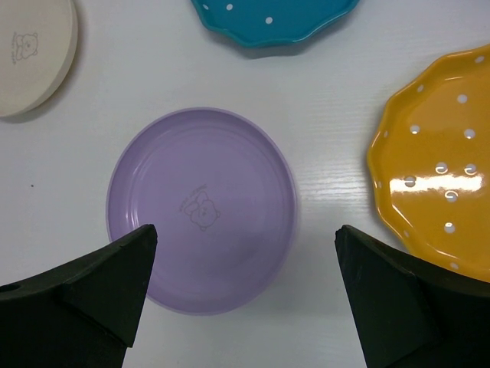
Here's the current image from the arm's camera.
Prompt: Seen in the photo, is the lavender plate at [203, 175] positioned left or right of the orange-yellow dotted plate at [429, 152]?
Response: left

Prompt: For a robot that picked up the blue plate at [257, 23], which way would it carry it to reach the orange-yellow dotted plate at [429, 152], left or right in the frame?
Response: right

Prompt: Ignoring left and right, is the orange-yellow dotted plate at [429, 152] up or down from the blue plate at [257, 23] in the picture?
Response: down

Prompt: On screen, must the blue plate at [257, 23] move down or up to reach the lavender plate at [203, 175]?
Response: down

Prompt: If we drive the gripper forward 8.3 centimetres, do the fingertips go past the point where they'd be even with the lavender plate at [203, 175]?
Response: No.

